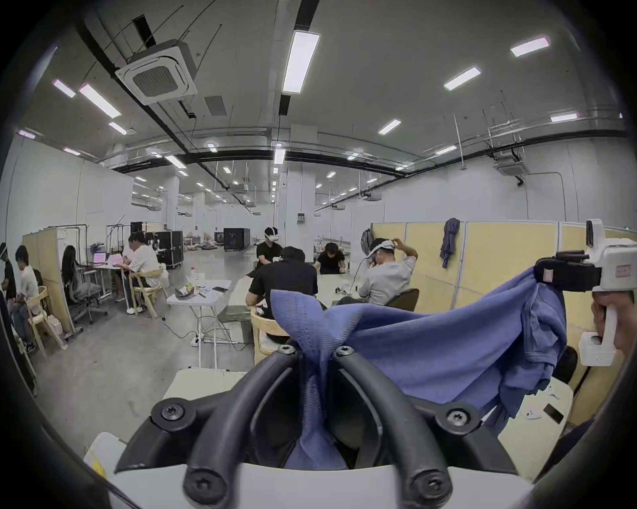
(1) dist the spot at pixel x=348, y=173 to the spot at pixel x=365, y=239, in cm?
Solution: 550.3 cm
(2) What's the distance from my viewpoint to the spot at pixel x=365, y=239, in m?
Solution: 3.250 m
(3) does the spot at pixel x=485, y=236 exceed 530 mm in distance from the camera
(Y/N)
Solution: Y
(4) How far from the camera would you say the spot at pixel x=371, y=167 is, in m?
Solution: 6.230 m
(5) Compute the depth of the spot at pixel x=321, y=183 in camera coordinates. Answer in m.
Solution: 7.572 m
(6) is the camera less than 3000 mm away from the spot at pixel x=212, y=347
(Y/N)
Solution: Y
